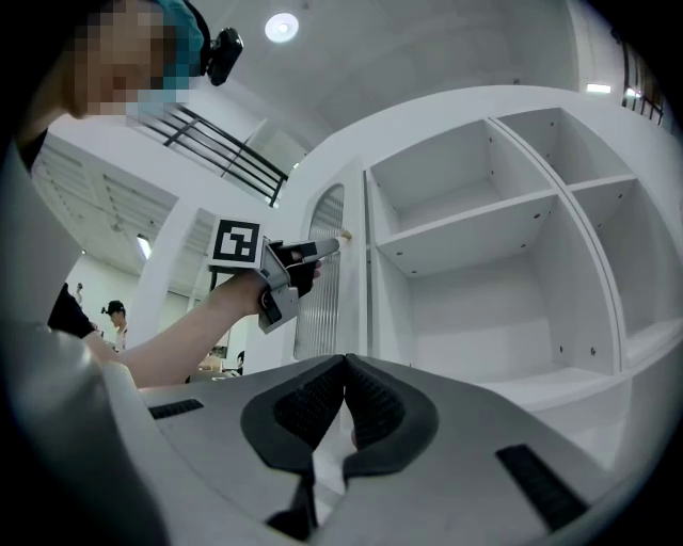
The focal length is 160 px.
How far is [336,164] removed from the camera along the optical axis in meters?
1.280

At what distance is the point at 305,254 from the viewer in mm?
237

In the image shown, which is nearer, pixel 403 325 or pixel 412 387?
pixel 412 387

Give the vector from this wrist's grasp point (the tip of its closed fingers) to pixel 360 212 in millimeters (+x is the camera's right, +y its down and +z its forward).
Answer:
(47, -191, 258)

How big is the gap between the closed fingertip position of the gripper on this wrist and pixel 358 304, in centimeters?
17.0

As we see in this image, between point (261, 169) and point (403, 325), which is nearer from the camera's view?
point (403, 325)

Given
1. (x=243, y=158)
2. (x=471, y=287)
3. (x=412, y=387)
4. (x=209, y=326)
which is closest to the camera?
(x=412, y=387)

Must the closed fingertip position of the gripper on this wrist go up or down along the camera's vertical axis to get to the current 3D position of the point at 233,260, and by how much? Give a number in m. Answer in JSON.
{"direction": "up", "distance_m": 0.066}

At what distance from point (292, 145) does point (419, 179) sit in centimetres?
417.9

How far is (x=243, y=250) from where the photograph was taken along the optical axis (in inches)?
6.92

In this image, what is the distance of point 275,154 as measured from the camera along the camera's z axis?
134.56 inches

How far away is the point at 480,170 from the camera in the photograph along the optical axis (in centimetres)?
41.1

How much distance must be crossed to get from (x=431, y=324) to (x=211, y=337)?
0.522m

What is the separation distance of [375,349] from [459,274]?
0.350m

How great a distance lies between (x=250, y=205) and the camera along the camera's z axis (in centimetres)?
163.6

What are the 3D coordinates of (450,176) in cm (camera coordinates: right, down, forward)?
(38.9, -34.4, 46.9)

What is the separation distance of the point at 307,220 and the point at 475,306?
0.625 meters

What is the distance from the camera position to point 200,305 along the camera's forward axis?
0.180 metres

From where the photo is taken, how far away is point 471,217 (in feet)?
0.784

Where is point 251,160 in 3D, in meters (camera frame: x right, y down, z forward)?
(-1.469, -1.778, 2.067)

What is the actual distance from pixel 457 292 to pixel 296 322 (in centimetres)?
47.6

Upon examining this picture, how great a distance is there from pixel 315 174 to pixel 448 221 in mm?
1642

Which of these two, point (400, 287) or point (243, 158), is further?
point (243, 158)

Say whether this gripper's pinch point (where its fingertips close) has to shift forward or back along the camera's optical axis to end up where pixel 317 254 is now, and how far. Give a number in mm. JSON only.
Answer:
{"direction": "forward", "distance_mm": 144}

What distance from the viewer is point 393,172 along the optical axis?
0.494 metres

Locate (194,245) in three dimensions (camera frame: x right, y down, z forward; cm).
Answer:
(-231.0, -40.0, 196.6)

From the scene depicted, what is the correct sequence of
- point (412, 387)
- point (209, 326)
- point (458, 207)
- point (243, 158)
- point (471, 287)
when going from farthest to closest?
point (243, 158) → point (458, 207) → point (471, 287) → point (209, 326) → point (412, 387)
